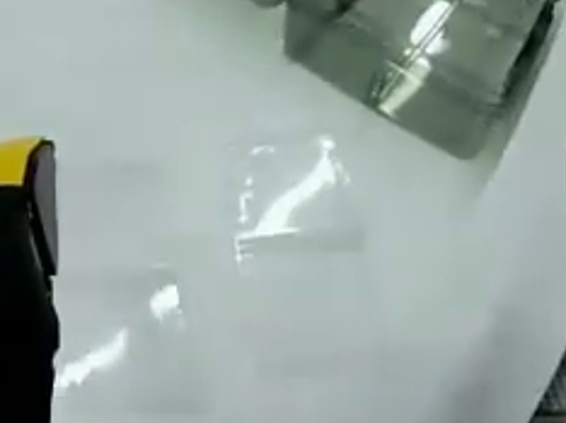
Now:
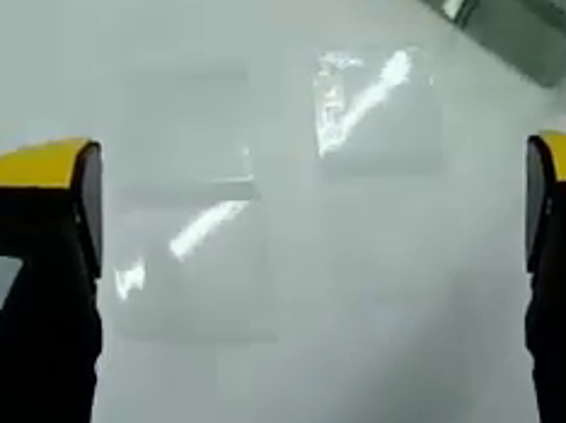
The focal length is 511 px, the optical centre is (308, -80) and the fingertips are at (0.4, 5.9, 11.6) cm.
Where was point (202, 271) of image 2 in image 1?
[134, 355]
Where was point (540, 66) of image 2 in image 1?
[458, 138]
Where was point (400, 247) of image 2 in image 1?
[322, 328]
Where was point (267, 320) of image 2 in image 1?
[197, 399]
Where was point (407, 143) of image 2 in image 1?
[324, 227]
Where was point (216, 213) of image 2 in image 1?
[143, 301]
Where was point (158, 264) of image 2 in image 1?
[92, 357]
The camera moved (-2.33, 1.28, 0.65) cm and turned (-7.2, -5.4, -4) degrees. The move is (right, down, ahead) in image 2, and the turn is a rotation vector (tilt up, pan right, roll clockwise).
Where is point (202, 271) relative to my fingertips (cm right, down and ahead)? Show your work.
In image 1: (134, 355)
Lens distortion: too large to triangulate
Estimated depth ≈ 13.8 cm
Right of the camera ≈ -3.5 cm
Down from the camera ≈ 11.7 cm
From the fingertips = (right, down, depth) − fingertips = (-3.5, 11.7, 13.8) − (0.4, 5.9, 11.6) = (-3.9, 5.8, 2.2) cm
Is that point where the fingertips would close? no
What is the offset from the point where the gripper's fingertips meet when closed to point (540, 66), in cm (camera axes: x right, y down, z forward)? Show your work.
In image 1: (458, 138)
Lens distortion: too large to triangulate
Estimated depth ≈ 20.6 cm
Right of the camera ≈ 10.4 cm
Down from the camera ≈ 6.6 cm
From the fingertips = (right, down, depth) − fingertips = (10.4, 6.6, 20.6) − (0.4, 5.9, 11.6) = (10.0, 0.7, 9.0) cm
Is that point where the fingertips would close? no
